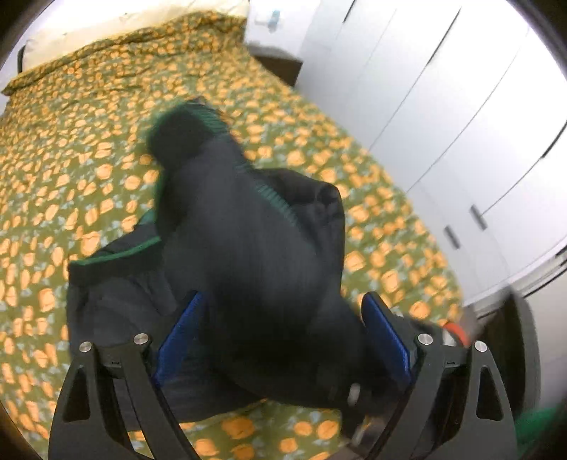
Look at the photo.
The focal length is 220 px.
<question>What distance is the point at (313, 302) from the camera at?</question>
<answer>12.4 centimetres.</answer>
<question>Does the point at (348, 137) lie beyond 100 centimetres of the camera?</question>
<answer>No.</answer>
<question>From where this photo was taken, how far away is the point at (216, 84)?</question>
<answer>71.5 centimetres.</answer>
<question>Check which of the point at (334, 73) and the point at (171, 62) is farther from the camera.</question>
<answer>The point at (334, 73).</answer>
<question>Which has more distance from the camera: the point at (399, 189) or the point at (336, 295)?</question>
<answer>The point at (399, 189).</answer>
